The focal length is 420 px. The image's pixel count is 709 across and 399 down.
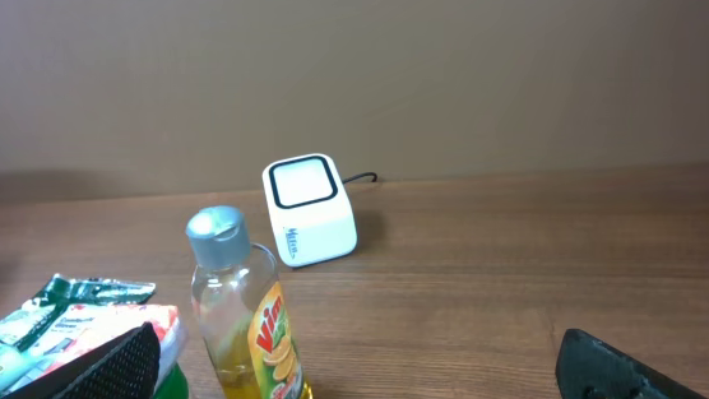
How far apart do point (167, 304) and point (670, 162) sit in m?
0.666

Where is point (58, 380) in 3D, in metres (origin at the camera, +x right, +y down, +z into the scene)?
(-0.048, 0.030, 0.067)

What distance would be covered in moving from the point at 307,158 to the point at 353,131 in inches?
4.94

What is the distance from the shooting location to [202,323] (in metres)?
0.237

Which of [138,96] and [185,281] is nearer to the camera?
[185,281]

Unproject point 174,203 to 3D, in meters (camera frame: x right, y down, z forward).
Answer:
(-0.300, 0.006, 0.689)

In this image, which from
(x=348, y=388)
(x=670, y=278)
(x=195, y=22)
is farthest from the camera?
(x=195, y=22)

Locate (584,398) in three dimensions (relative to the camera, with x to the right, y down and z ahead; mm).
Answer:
(47, 41, 84)

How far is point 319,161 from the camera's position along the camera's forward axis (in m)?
0.512

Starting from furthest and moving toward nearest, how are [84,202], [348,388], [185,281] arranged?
[84,202] → [185,281] → [348,388]

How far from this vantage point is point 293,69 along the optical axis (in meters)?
0.588

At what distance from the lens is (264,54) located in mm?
585

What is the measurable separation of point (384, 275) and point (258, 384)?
0.203 meters

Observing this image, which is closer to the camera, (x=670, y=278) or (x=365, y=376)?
(x=365, y=376)

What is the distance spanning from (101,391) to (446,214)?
0.477 m

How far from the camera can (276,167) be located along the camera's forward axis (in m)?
0.509

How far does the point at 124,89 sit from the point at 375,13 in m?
0.413

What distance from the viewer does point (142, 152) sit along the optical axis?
69.8 centimetres

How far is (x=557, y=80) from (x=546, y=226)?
0.670 feet

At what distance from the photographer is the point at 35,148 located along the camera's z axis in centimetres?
73.4

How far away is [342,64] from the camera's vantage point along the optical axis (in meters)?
0.573

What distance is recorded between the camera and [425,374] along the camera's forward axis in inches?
12.29

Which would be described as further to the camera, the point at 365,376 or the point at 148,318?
the point at 365,376
